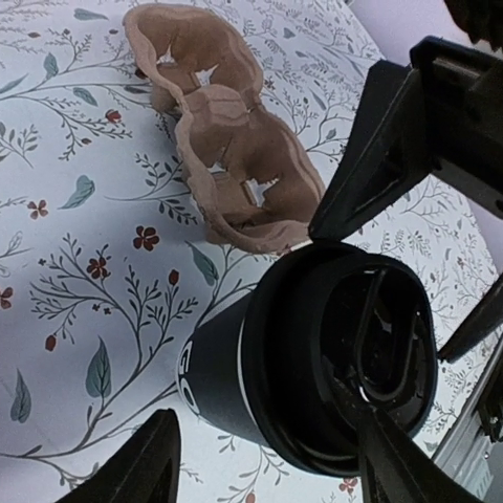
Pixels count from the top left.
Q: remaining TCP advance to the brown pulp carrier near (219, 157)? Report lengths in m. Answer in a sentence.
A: The fingertips would come level with the brown pulp carrier near (219, 157) after a forward move of 0.190 m.
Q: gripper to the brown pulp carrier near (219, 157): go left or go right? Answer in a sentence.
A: Aligning the TCP with the brown pulp carrier near (219, 157) requires a shift to the left.
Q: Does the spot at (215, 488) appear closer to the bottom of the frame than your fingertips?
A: Yes.
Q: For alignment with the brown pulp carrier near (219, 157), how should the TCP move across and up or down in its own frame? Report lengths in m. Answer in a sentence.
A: To center the brown pulp carrier near (219, 157) on the tool axis, the gripper moves 0.036 m left and 0.037 m up.
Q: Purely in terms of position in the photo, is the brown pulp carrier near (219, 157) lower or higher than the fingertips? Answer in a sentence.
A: The brown pulp carrier near (219, 157) is higher in the photo.
